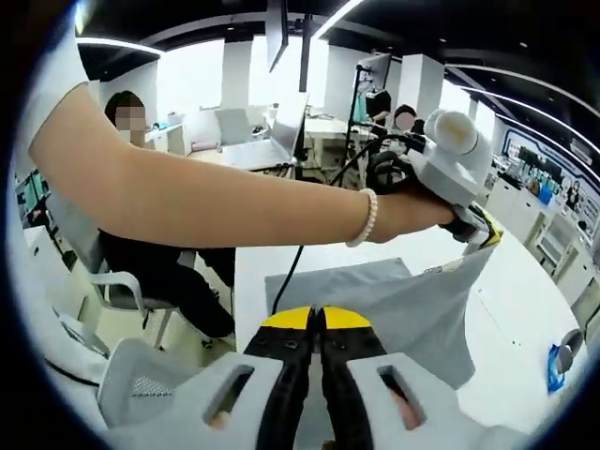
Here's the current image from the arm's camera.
Tell me how far it is between the surface at (162,106) and the surface at (342,142).
Answer:
Roughly 13.9 ft
depth of the surface at (162,106) relative to the surface at (417,127), how much more
Answer:
Roughly 4.9 ft
Say whether the surface at (428,164) is located less than 1 ft from the camera that shot this. Return a boolean.
Answer:
True
